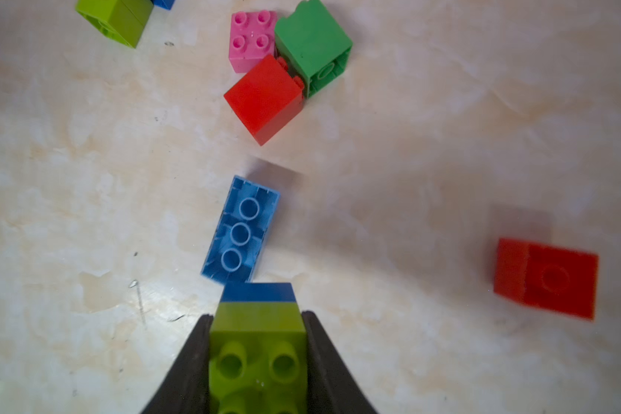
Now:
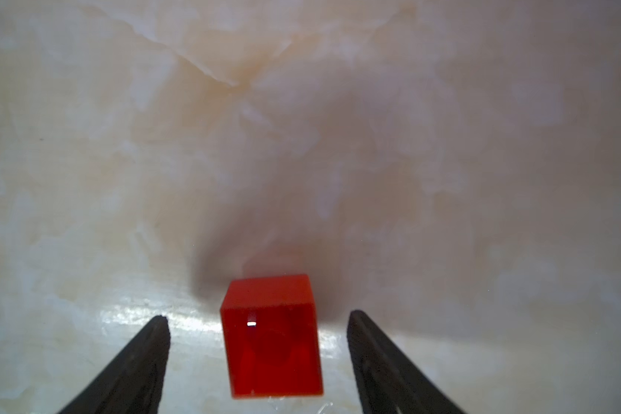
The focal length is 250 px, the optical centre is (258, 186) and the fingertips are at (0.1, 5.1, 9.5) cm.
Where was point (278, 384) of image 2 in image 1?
[557, 304]
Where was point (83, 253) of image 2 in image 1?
[381, 191]
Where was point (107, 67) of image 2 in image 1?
[436, 84]
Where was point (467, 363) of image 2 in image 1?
out of view
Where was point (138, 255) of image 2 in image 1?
[422, 204]
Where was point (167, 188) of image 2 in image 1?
[457, 166]
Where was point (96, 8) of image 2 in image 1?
[439, 50]
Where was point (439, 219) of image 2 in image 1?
out of view
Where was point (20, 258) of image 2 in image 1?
[331, 181]
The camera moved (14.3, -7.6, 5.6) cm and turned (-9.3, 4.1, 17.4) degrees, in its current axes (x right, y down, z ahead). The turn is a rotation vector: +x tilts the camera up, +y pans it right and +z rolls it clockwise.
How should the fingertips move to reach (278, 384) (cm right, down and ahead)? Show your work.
Same point in image 1: (557, 304)
Lens distortion: small
With the camera's turn undone = (557, 304) rotated by (9.3, -4.1, -17.4) degrees = (522, 171)
Parallax in x = 522 - 278 = 244 px
Pixels from centre = 522 - 258 = 264 px
Depth = (focal length * move right - pixels from centre * move ahead) / parallax = (250 * 14.3 - 264 * 5.6) / 244 = (3575 - 1478.4) / 244 = 2096.6 / 244 = 8.6 cm
Right of the camera ≈ 0.7 cm
Down from the camera ≈ 6.4 cm
Offset = (right, down, depth) - fingertips = (0.7, 6.4, 8.6) - (0.1, 5.1, 9.5) = (0.6, 1.3, -0.9) cm
Between the fingers? yes
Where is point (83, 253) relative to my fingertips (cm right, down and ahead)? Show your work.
Same point in image 1: (381, 191)
Lens distortion: small
With the camera's turn undone = (381, 191) rotated by (9.3, -4.1, -17.4) degrees = (352, 117)
Parallax in x = 352 - 83 = 269 px
Pixels from centre = 352 - 258 = 94 px
Depth = (focal length * move right - pixels from centre * move ahead) / parallax = (250 * 14.3 - 94 * 5.6) / 269 = (3575 - 526.4) / 269 = 3048.6 / 269 = 11.3 cm
Right of the camera = (x - centre x) * depth / focal length = (83 - 258) * 11.3 / 250 = -7.9 cm
Down from the camera = (y - centre y) * depth / focal length = (253 - 186) * 11.3 / 250 = 3.0 cm
Offset = (right, down, depth) - fingertips = (-7.9, 3.0, 11.3) - (0.1, 5.1, 9.5) = (-8.0, -2.1, 1.8) cm
Between the fingers? no
